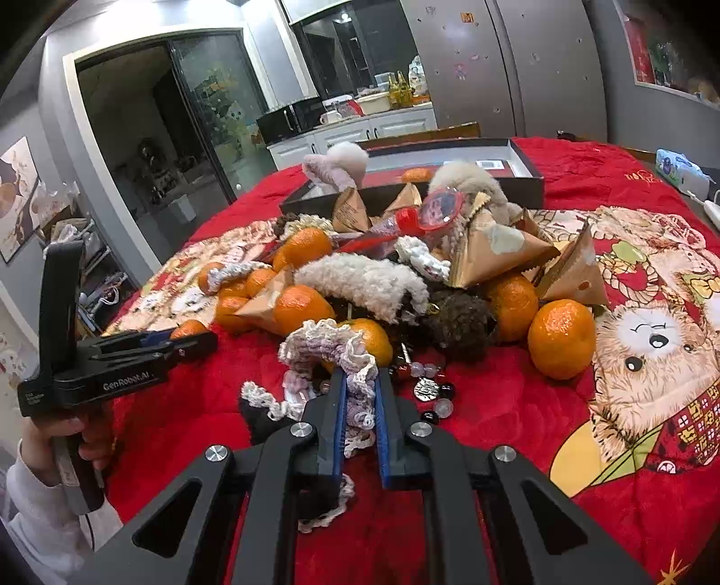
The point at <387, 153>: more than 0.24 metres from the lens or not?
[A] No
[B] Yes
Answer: [B]
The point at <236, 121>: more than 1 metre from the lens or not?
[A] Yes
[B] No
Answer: [A]
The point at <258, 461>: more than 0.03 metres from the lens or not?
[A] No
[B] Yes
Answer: [B]
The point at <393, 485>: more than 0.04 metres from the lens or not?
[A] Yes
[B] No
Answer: [A]
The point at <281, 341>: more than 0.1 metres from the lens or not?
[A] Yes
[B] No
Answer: [A]
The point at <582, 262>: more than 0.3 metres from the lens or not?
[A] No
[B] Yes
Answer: [A]
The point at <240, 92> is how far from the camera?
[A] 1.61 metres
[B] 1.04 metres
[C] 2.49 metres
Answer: [A]
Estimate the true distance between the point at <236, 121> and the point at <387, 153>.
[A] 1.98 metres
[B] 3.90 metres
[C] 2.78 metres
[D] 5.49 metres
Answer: [A]
